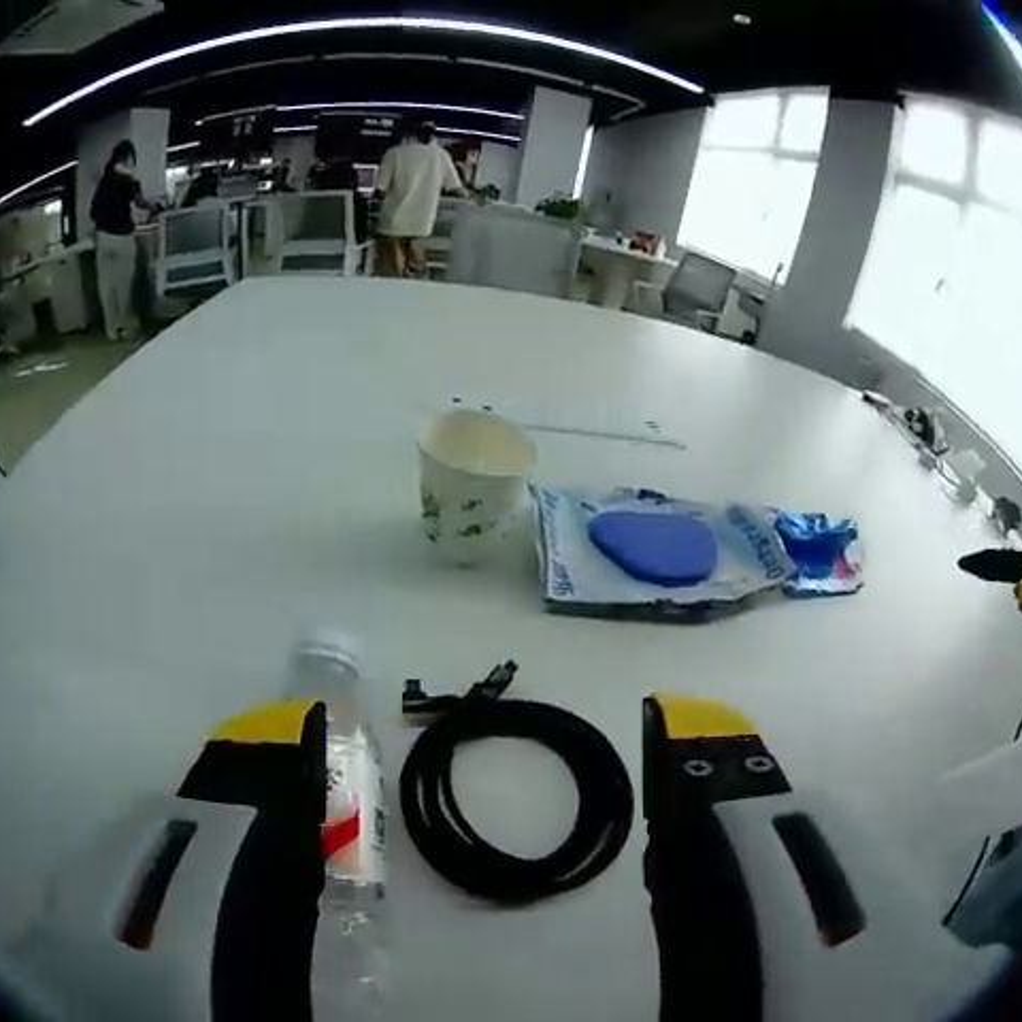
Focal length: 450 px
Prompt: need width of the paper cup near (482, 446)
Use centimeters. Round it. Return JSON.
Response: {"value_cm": 6}

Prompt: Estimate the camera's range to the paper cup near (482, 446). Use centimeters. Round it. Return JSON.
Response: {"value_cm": 28}

